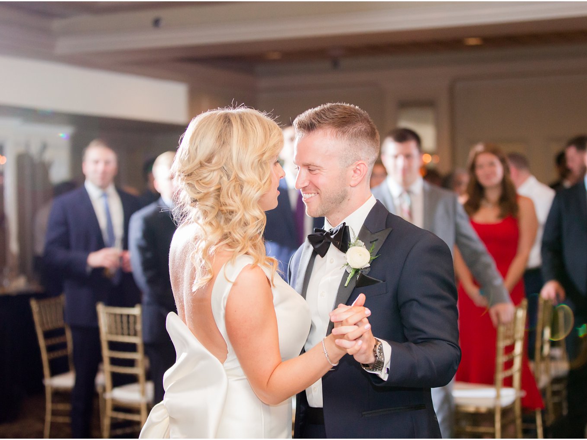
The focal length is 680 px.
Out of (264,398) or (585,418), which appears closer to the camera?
(264,398)

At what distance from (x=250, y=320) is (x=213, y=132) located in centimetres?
52

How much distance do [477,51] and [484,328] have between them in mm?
5749

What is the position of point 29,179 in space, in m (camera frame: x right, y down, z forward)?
(-2.88, -0.44, 7.42)

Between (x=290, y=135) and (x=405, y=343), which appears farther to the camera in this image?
(x=290, y=135)

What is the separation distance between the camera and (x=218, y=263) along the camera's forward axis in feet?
6.05

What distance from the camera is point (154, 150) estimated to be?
9.19 metres

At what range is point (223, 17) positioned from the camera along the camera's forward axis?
6123 mm

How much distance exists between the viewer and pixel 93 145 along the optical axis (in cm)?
521

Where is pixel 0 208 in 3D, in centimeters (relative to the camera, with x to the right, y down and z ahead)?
(-307, -12, 711)

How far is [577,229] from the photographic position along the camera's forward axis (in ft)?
15.4

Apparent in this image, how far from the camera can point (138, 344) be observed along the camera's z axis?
14.3 ft

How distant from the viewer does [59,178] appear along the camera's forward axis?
7.68m

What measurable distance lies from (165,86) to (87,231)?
389 cm

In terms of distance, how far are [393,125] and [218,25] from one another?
14.2 feet

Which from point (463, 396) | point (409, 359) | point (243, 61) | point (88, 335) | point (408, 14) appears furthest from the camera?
point (243, 61)

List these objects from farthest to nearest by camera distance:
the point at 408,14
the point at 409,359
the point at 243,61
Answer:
the point at 243,61
the point at 408,14
the point at 409,359

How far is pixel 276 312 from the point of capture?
192 cm

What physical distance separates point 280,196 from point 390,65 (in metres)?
6.20

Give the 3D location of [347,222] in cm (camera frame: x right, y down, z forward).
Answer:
(17, 1, 215)

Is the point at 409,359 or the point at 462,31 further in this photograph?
the point at 462,31

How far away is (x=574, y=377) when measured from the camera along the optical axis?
14.8ft

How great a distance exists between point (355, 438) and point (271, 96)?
368 inches
